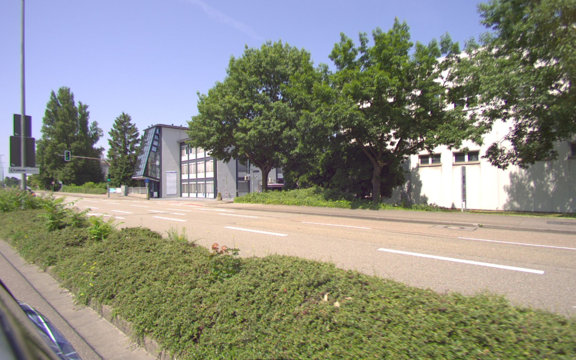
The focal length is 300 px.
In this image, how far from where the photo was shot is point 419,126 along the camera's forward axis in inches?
733

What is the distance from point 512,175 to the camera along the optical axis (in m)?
23.2

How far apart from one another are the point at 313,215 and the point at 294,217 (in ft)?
5.96

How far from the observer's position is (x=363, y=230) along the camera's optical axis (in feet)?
34.0

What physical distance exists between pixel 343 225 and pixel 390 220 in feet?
10.2

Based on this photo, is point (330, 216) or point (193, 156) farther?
point (193, 156)

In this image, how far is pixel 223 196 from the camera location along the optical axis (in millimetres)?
50651

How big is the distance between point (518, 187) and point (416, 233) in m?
19.1

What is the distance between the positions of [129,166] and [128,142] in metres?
5.35

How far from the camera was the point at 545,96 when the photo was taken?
1240 cm

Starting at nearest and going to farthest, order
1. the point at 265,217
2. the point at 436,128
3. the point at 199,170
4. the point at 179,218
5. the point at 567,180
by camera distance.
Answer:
the point at 179,218, the point at 265,217, the point at 436,128, the point at 567,180, the point at 199,170

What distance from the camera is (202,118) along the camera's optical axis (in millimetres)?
29565

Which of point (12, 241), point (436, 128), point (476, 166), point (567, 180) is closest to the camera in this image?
point (12, 241)

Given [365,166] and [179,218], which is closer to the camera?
[179,218]

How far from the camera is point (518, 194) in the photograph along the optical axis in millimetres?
22968

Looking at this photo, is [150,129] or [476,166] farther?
[150,129]

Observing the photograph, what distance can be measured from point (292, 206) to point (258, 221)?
8795mm

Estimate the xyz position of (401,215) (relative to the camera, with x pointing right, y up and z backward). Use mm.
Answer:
(6016, -1796, -15295)

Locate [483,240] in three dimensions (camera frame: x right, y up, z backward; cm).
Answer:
(567, -168, -848)

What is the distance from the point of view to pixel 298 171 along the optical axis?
27723 mm

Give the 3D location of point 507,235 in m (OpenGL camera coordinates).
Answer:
(6.95, -1.71, -9.29)

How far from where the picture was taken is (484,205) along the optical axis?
24511mm

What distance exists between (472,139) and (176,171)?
53.4 m
